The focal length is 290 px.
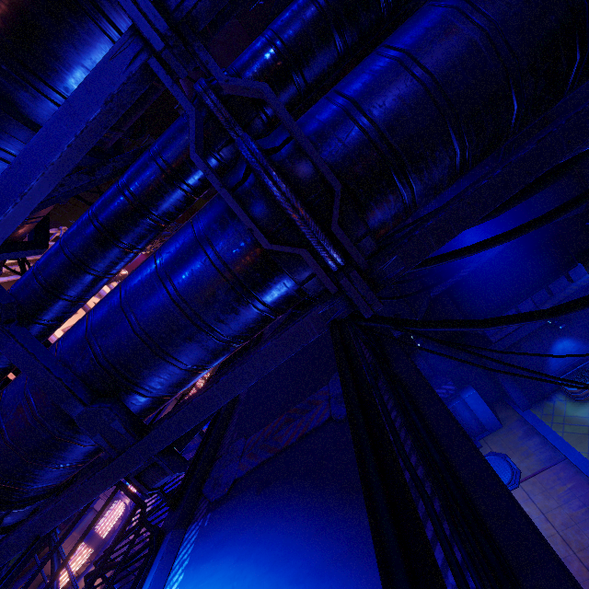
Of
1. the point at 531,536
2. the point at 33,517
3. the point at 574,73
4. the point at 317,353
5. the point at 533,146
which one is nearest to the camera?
the point at 531,536

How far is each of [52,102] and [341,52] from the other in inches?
103

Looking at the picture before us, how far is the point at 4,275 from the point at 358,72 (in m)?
29.8

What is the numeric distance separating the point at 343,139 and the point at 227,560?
4.10 metres

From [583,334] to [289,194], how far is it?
18748 millimetres

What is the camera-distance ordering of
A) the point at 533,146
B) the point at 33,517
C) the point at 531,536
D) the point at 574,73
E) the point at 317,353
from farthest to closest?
the point at 317,353
the point at 33,517
the point at 574,73
the point at 533,146
the point at 531,536

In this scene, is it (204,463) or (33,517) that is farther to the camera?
(204,463)

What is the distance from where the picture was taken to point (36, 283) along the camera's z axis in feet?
11.0

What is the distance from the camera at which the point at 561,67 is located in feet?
6.95

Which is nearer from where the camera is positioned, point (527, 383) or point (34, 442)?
point (34, 442)

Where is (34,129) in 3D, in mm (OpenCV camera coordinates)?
(-2095, -1331, 2373)

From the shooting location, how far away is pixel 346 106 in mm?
2240

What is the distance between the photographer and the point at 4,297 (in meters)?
2.43

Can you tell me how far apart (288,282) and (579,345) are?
60.6 feet

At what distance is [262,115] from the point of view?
2.94 meters

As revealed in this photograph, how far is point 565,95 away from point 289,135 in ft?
7.40

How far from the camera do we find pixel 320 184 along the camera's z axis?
87.0 inches

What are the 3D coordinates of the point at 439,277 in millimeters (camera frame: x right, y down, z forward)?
(6991, -821, 14203)

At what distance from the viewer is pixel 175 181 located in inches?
120

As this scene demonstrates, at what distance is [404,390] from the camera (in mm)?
2979

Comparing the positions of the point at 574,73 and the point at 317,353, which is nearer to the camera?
the point at 574,73

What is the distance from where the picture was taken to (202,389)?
254 centimetres

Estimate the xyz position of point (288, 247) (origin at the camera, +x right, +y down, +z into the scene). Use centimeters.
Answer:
(-4, -35, 215)
